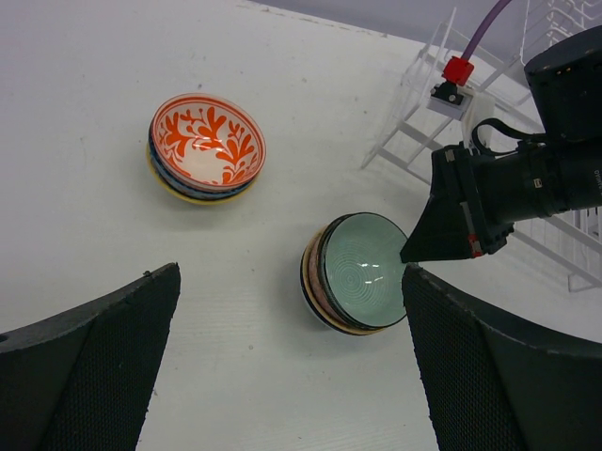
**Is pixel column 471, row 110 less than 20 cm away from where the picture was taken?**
no

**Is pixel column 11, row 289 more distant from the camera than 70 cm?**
no

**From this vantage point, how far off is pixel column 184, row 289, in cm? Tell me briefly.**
37.9 cm.

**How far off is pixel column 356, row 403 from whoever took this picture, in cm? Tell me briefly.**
Somewhere near 39.1 cm.

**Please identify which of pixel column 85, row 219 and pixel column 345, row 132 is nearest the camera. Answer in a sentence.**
The closer one is pixel column 85, row 219.

